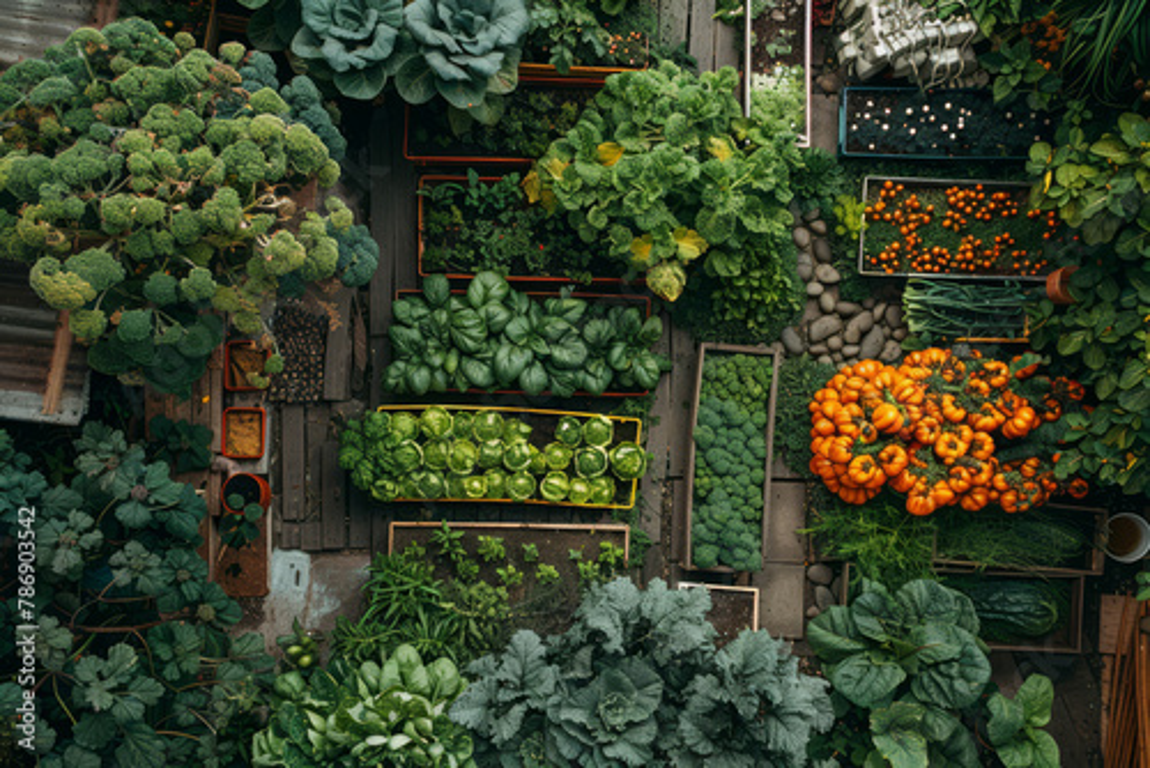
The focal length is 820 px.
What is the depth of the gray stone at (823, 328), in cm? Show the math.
Opposite edges: (808, 337), (841, 319)
Real span ~ 28.7 cm
Apparent span = sqrt((841 - 808)**2 + (337 - 319)**2) = 38 px
Distance from the camera = focal length * real span / apparent span = 820 * 28.7 / 38 = 619.3 cm
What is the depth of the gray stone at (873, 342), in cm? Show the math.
Opposite edges: (878, 325), (865, 358)
Real span ~ 28.2 cm
Apparent span = sqrt((878 - 865)**2 + (358 - 325)**2) = 35 px
Distance from the camera = focal length * real span / apparent span = 820 * 28.2 / 35 = 660.7 cm
